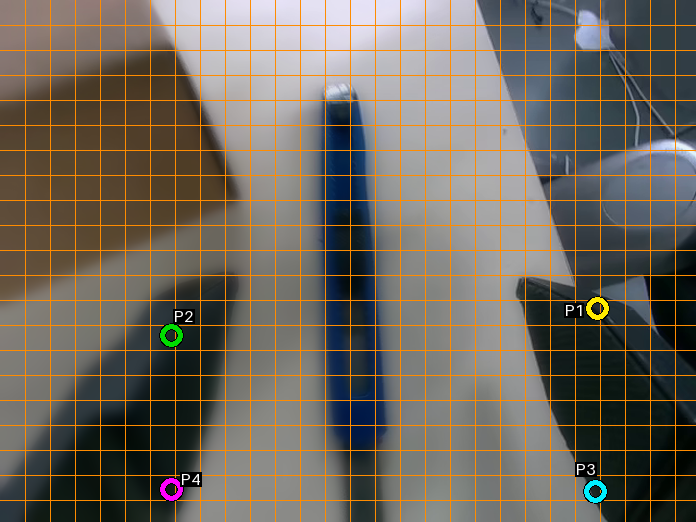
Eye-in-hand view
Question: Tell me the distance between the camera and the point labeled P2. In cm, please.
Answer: 6.7

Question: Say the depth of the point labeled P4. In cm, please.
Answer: 6.6

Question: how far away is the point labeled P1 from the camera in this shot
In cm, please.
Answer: 7.4

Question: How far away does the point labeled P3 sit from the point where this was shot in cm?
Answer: 7.2

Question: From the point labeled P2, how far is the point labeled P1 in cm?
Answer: 7.2

